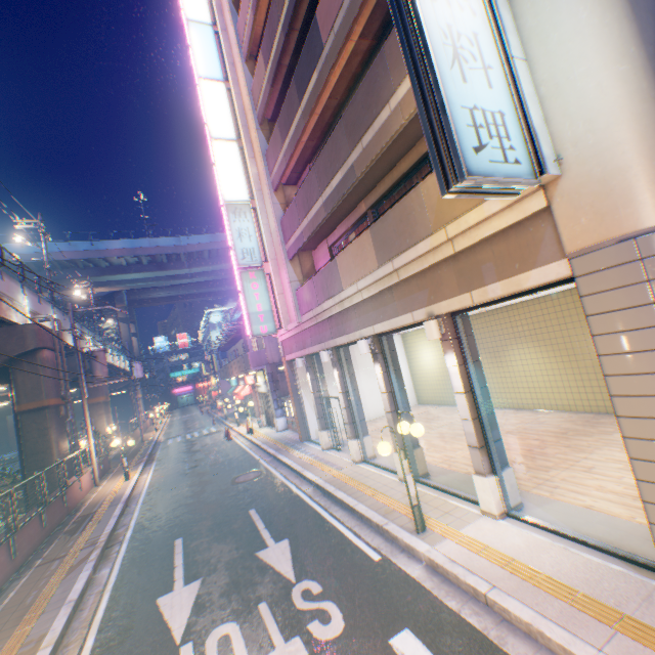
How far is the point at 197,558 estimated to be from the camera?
8086 mm

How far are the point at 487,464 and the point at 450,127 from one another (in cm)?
618

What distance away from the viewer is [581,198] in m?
4.35

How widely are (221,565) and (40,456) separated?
16131 mm

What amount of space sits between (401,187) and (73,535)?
15.4 metres

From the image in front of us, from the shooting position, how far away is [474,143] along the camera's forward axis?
3801 millimetres

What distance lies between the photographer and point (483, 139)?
3.89 meters

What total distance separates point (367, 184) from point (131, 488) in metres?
16.6

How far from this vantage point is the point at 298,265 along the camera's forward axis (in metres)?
14.1

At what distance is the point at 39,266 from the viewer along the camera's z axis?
146ft

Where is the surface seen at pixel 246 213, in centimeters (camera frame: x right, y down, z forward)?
(-417, -585, 1678)

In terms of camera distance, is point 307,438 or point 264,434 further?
point 264,434

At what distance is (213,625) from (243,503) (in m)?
5.41

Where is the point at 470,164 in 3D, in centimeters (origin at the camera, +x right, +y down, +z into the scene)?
(162, -185, 371)

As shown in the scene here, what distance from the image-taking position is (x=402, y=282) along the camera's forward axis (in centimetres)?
792

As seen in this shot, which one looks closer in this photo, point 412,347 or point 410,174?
point 410,174

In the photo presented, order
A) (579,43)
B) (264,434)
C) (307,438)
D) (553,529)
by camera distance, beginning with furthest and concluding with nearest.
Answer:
(264,434), (307,438), (553,529), (579,43)

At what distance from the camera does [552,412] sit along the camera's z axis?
40.7ft

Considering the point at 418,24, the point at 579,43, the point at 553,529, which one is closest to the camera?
the point at 418,24

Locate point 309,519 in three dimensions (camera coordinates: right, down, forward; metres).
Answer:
(-0.48, 5.14, 8.77)

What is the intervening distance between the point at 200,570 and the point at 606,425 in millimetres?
12034

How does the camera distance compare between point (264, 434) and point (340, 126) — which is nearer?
point (340, 126)

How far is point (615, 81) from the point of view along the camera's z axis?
4.10 meters
